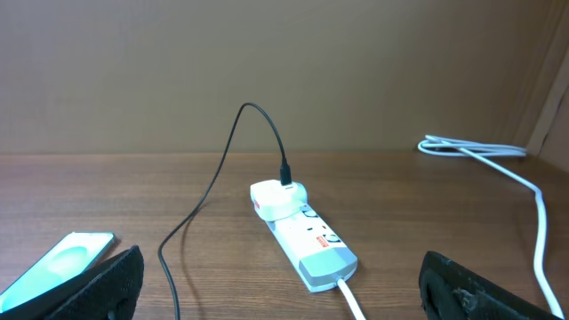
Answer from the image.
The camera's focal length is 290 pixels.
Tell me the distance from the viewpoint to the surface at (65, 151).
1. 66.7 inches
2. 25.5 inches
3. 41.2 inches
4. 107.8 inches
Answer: 2. 25.5 inches
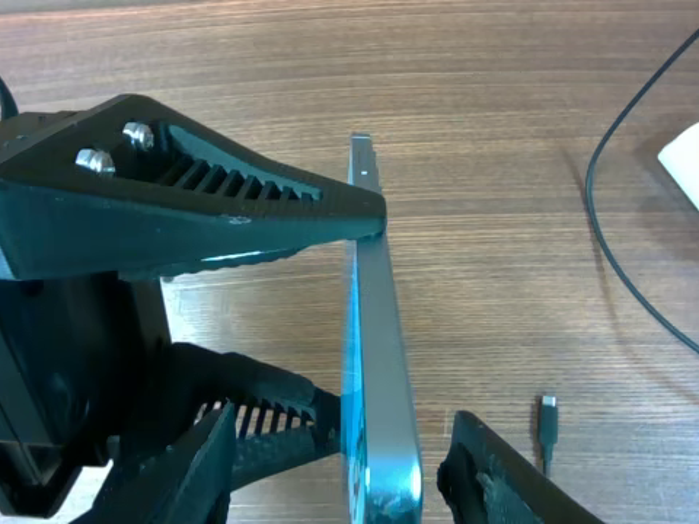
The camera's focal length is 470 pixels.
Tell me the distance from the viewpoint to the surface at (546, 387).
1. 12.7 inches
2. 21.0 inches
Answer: 1. 12.7 inches
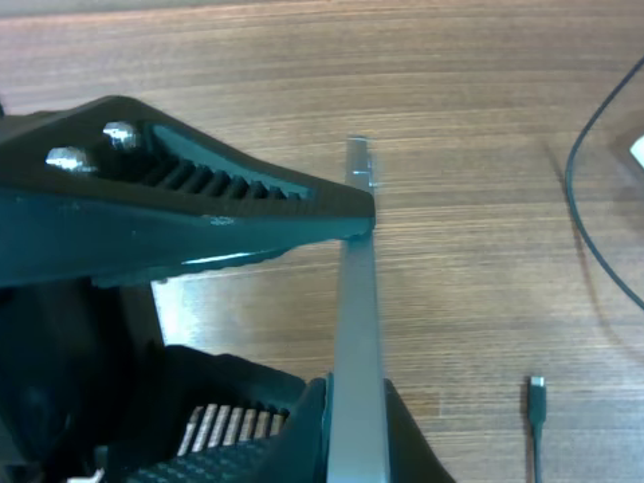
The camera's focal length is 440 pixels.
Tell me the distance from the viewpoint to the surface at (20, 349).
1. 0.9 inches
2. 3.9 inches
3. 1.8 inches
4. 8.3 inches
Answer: 2. 3.9 inches
